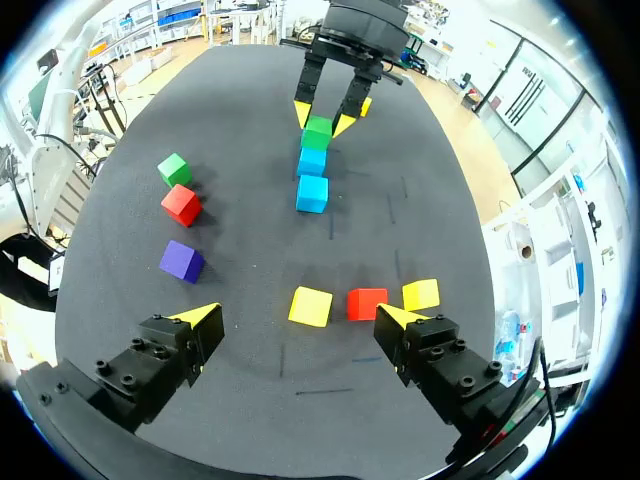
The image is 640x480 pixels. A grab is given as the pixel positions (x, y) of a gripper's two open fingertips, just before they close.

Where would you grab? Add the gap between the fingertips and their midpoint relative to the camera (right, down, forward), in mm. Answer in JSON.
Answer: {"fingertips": [[161, 211], [210, 210]], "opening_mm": 64, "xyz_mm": [-136, -24, 209]}

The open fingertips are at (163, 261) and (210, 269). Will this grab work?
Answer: Yes

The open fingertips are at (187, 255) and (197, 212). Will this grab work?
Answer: No

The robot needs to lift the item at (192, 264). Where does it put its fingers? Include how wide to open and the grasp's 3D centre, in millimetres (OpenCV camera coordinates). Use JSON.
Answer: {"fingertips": [[172, 295], [199, 236]], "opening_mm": 69, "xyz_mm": [-122, 33, 187]}

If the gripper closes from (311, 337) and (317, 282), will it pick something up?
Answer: Yes

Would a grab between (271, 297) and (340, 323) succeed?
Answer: Yes

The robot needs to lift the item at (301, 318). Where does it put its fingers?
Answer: [[281, 302], [333, 313]]

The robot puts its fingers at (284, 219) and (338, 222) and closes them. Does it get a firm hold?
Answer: No

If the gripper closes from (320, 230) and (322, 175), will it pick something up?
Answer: No

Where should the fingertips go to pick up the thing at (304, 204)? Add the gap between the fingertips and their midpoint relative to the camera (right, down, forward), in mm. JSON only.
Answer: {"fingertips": [[286, 195], [332, 201]], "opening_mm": 53, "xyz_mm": [4, -39, 240]}

